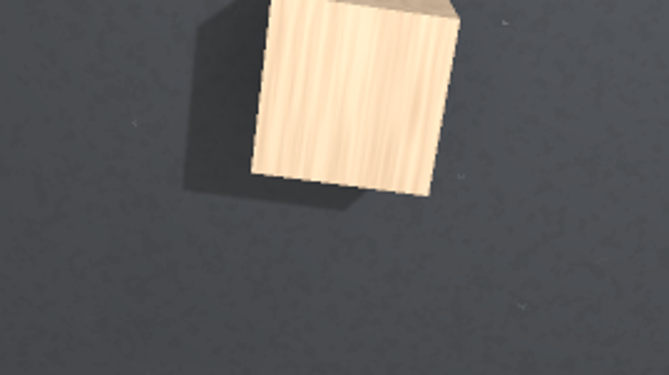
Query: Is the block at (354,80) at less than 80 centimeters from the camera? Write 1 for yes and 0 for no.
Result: 1
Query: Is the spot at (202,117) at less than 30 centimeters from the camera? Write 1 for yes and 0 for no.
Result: 0
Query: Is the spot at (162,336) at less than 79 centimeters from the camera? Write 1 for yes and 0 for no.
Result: 1
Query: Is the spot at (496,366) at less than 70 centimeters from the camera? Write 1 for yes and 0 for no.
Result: 1
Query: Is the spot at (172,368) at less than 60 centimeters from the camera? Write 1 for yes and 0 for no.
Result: 1
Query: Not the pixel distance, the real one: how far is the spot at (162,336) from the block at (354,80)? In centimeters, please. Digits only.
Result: 16.5
